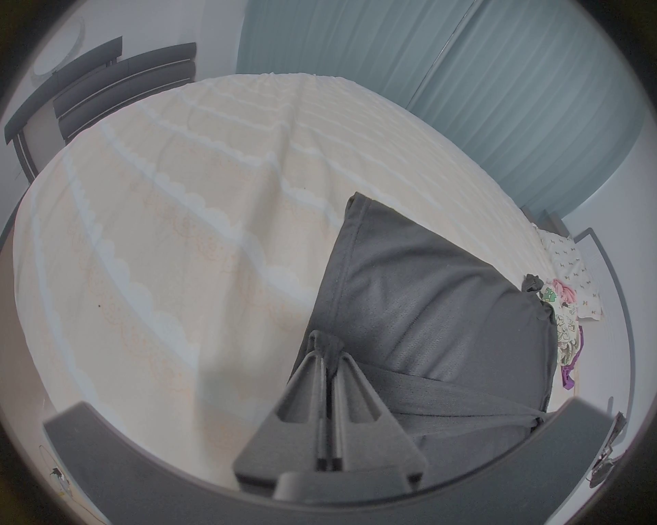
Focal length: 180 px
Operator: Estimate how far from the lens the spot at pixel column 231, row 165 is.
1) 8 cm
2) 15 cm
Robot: 2
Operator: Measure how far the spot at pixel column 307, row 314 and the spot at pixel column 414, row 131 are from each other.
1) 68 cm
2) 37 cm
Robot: 1
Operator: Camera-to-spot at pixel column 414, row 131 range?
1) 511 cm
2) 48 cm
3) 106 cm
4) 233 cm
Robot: 2
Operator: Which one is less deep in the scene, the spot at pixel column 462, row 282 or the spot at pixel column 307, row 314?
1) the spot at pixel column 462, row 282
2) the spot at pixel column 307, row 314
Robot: 2
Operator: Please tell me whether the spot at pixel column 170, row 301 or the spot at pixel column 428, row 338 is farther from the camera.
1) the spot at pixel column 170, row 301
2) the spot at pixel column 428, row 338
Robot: 2
